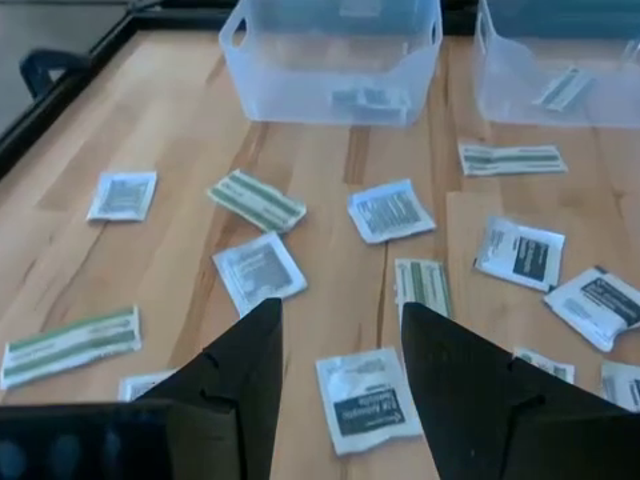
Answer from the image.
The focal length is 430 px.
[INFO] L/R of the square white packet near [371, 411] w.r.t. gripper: Right
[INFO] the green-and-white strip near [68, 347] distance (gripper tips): 25 cm
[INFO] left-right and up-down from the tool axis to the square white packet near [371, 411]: 3 cm to the right, then 12 cm down
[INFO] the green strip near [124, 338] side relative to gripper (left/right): Left
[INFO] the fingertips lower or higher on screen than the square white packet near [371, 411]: Higher
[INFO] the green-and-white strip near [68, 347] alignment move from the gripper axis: 17 cm to the left, then 11 cm down
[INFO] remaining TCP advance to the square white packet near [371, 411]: 10 cm
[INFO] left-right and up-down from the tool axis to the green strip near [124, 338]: 13 cm to the left, then 10 cm down
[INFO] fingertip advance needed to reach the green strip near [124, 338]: 15 cm
